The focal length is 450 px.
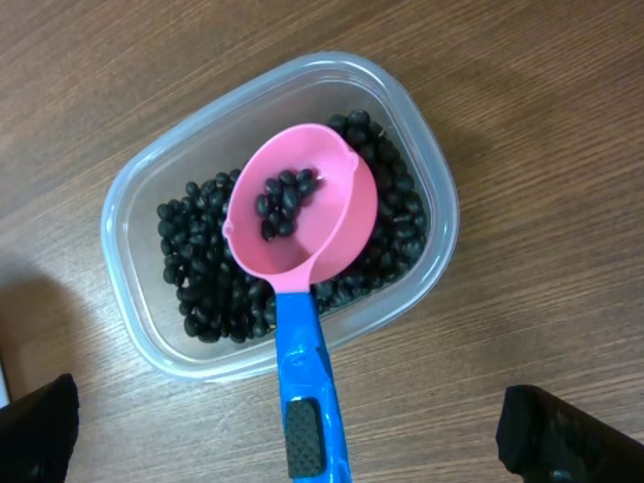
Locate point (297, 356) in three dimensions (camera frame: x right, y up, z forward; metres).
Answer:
(-0.010, -0.044, 0.172)

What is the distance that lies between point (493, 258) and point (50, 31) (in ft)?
1.199

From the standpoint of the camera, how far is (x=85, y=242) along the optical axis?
313mm

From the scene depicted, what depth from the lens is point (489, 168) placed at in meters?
0.239

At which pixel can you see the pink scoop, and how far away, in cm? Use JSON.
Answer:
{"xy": [301, 201], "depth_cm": 23.2}

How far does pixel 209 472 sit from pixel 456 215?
0.709 feet

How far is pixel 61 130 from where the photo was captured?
32.8 centimetres

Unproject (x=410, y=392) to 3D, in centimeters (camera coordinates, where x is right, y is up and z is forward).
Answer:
(4.7, -8.0, 24.1)

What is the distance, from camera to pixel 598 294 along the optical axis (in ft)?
0.723

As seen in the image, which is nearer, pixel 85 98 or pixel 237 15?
pixel 237 15

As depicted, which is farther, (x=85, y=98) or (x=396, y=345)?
(x=85, y=98)

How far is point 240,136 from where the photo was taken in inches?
8.67

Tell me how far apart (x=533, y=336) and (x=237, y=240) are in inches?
6.05

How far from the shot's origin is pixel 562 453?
8.0 centimetres

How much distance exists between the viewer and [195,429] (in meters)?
0.276

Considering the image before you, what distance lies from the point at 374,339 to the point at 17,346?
0.887 feet

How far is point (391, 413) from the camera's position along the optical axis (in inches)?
9.58

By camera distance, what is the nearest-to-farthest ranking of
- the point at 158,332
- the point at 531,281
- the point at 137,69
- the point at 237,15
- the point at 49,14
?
the point at 158,332 < the point at 531,281 < the point at 237,15 < the point at 137,69 < the point at 49,14
